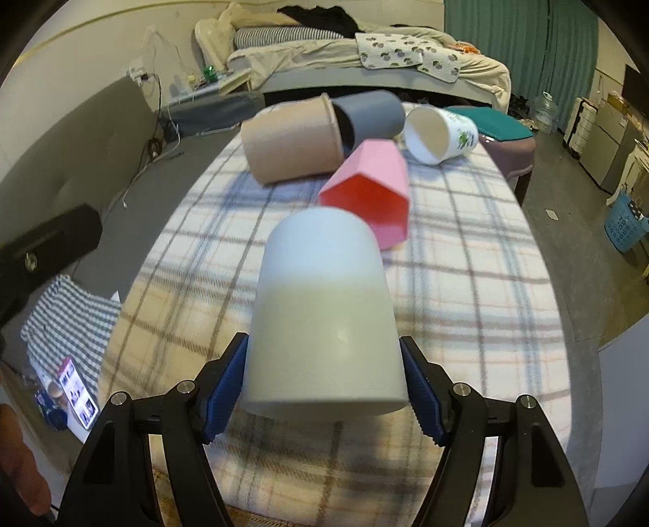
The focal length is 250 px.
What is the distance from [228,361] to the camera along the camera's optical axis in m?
0.087

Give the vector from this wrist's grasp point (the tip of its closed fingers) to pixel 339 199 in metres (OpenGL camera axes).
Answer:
(0.010, 0.085, -0.031)

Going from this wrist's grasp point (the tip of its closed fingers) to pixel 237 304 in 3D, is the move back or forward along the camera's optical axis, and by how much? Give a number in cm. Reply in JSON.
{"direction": "forward", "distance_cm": 4.5}

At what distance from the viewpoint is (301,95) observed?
1.573 metres

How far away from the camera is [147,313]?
0.175 m

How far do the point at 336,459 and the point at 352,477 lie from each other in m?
0.015

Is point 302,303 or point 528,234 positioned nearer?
point 302,303

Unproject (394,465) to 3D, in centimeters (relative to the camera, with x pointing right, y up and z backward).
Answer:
(4.0, -10.9, -10.6)

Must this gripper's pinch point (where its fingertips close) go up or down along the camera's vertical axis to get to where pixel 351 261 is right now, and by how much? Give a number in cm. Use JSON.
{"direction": "up", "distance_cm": 4.1}

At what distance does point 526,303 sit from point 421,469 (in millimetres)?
146

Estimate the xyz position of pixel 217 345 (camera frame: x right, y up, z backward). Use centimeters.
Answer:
(-7.3, -5.1, -15.7)

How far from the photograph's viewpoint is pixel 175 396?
0.065 metres

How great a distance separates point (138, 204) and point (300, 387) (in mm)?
864

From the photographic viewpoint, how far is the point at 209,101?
80.7cm

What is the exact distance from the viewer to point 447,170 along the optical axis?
251 mm

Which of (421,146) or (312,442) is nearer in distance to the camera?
(312,442)

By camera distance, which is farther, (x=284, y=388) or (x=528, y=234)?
(x=528, y=234)

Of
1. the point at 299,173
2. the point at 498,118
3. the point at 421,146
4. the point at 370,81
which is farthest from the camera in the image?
the point at 370,81

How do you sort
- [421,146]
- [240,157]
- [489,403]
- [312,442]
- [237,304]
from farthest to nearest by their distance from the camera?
1. [240,157]
2. [421,146]
3. [237,304]
4. [312,442]
5. [489,403]

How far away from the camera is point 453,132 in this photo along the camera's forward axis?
20.9 centimetres

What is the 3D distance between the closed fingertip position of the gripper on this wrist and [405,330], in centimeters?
5.7

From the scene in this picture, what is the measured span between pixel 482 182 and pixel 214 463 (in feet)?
1.184

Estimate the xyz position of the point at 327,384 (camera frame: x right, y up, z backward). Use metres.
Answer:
(0.001, -0.035, -0.074)

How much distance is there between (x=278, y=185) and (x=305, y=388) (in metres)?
0.222

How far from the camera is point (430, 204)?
217 mm

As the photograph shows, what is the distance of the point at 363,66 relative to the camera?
117.3 centimetres

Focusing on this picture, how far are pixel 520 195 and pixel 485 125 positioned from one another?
312 mm
